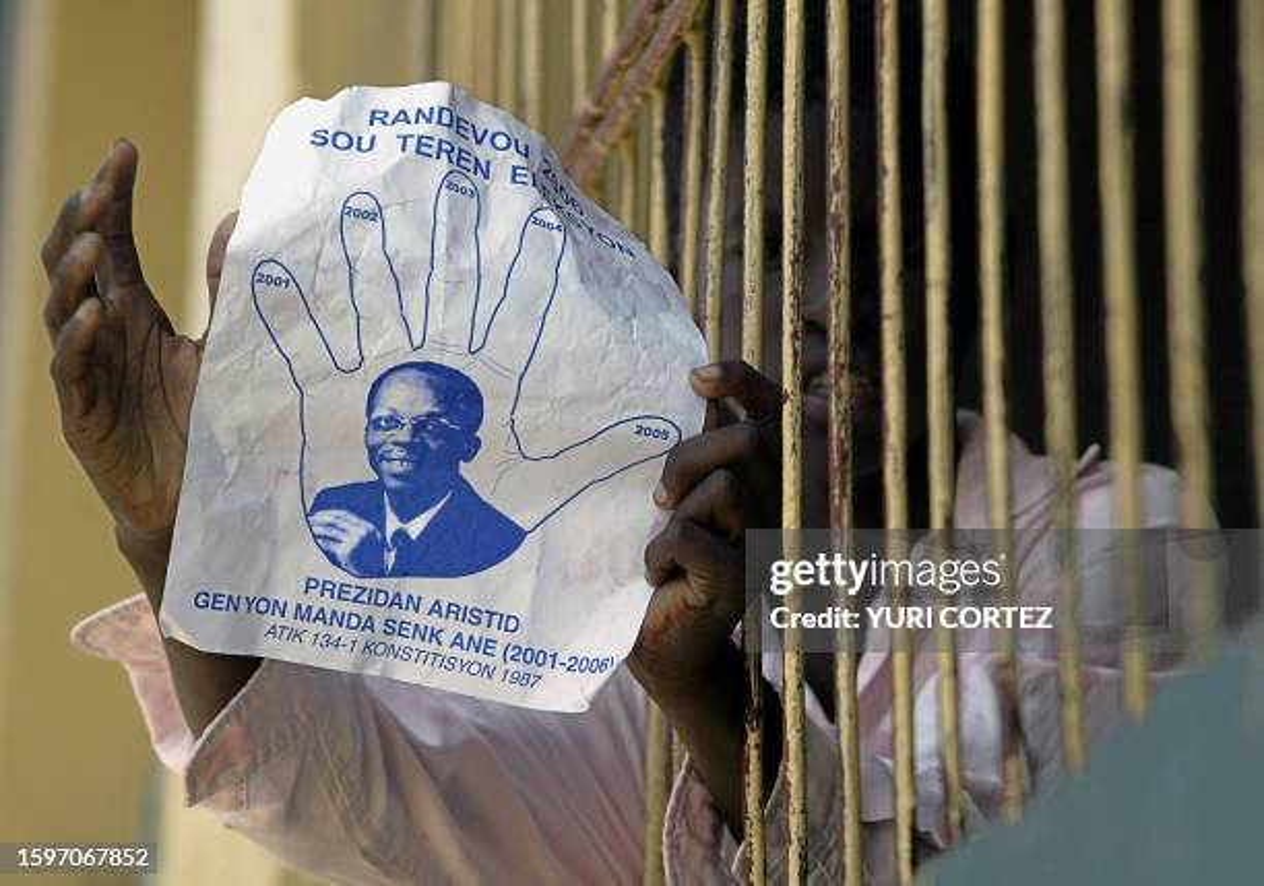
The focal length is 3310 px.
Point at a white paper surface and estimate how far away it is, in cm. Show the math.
Position in the image: (447, 424)
Endpoints: (428, 83), (428, 684)
Size in pixels = 684 - 83 = 601 px
Real size ≈ 26.0 cm
Distance = focal length · real size / size in pixels = 3310 · 26.0 / 601 = 143.2 cm
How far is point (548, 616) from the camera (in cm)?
144.0
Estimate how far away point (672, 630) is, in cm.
147.4
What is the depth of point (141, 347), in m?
1.44
